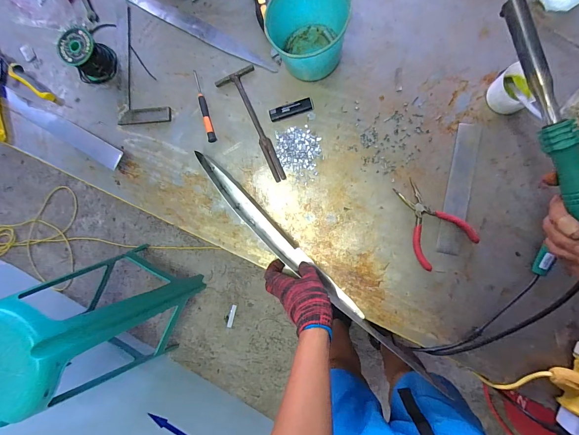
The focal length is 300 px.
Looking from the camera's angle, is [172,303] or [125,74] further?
[172,303]

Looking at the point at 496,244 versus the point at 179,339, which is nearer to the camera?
the point at 496,244

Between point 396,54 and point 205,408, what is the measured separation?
137.5cm

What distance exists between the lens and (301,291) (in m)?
0.47

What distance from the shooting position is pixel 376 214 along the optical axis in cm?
52.8

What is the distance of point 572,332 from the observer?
0.48 meters

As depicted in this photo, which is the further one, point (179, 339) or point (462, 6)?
point (179, 339)

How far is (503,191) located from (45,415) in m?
1.13

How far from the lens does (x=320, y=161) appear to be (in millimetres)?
546

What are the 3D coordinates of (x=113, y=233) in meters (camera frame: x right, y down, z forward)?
(-0.858, 0.078, 1.447)

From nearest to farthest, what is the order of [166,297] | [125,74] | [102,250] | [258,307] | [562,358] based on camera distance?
[562,358] < [125,74] < [166,297] < [258,307] < [102,250]

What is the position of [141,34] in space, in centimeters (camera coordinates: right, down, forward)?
(-30.4, -37.6, 61.0)

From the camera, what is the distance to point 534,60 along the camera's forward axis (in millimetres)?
277

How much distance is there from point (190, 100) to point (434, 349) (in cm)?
64.4

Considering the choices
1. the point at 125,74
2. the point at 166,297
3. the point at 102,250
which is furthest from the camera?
the point at 102,250

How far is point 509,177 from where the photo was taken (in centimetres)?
49.6

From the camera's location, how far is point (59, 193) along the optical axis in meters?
1.51

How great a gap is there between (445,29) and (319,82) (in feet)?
0.76

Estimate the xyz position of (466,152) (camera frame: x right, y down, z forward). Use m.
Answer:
(0.304, -0.113, 0.511)

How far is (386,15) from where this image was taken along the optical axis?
0.53 meters

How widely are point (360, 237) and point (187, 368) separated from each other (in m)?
1.21

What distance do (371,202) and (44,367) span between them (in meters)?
0.83

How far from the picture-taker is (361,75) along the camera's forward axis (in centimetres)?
54.0
